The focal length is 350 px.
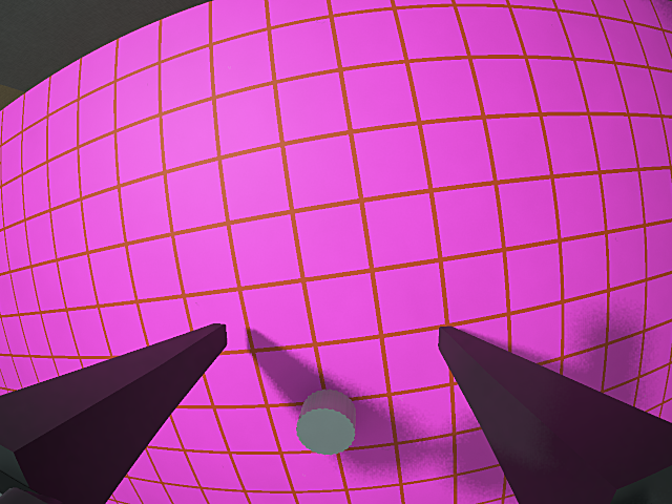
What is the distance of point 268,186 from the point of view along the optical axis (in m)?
0.169

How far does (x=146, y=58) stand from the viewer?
0.549 ft

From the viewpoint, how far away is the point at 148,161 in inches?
6.81

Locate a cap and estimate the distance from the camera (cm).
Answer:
[327,422], 15.8 cm

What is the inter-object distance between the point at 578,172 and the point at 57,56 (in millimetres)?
799

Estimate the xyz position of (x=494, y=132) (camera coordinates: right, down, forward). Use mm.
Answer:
(79, -60, 157)

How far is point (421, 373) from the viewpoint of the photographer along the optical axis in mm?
172

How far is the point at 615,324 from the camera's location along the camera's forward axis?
0.526 feet

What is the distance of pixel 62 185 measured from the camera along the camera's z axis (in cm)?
18.0

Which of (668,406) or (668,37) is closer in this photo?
(668,37)

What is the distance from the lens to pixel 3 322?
0.650 feet

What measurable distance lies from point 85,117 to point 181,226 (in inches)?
4.18

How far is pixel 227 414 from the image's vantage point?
0.184 metres

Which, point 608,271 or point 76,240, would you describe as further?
point 76,240

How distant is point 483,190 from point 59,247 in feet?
0.850

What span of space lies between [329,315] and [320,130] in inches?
3.58

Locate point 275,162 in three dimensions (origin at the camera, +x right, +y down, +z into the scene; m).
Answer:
(-0.030, -0.044, 0.168)
